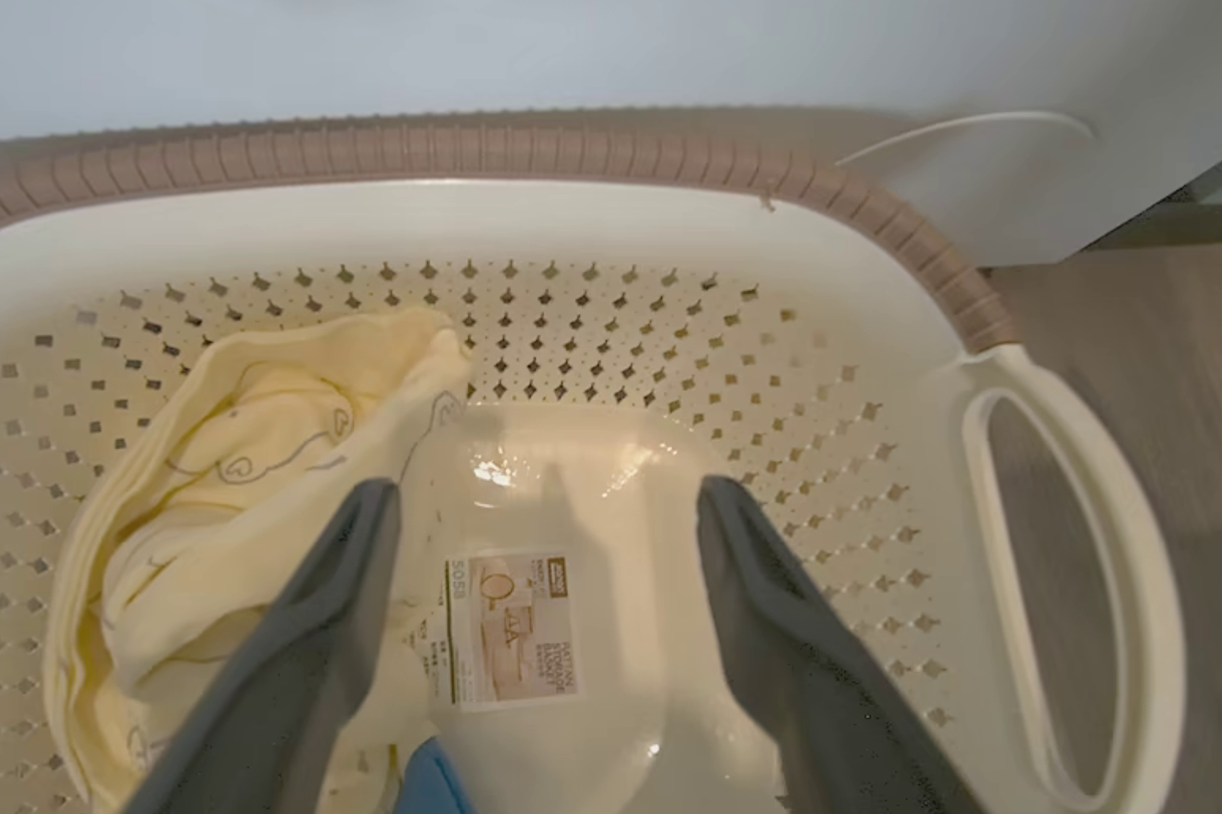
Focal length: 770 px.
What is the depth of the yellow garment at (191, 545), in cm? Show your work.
Actual size ≈ 15.1 cm
Endpoints: (49, 712), (390, 313)
Apparent size = √((390 − 49)² + (712 − 313)²) = 525 px
Depth = focal length × actual size ÷ apparent size = 770 × 15.1 ÷ 525 = 22.1 cm
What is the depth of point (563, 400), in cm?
32.3
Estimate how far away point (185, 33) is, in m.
0.159
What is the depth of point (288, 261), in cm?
22.5
